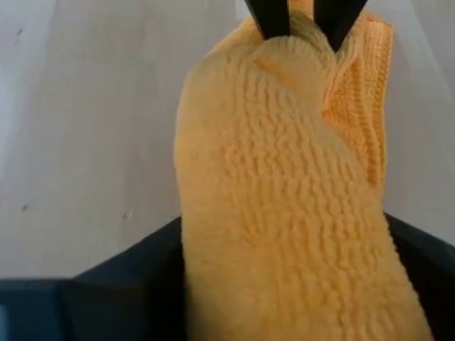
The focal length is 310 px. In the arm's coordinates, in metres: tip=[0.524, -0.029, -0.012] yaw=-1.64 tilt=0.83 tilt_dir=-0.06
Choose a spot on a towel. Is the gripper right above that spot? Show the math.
Towel: pixel (277, 218)
Where the gripper would land: (287, 223)
Gap right in the picture ≈ -0.006 m
Gap up in the picture ≈ -0.012 m
Picture right, in the arm's axes = (cos(yaw), sin(yaw)) = (cos(-1.64), sin(-1.64)) = (-0.069, -0.998)
Picture up, in the arm's axes = (-sin(yaw), cos(yaw)) = (0.998, -0.069)
Move = gap right × picture right + gap up × picture up = -0.006 × (-0.069, -0.998) + (-0.012) × (0.998, -0.069) = (-0.012, 0.007) m
New position = tip + move = (0.524, -0.029) + (-0.012, 0.007) = (0.512, -0.022) m
Length of the move = √((-0.012)² + 0.007²) = 0.014 m
Lined up (within 0.02 m)? 0.014 < 0.02, so yes
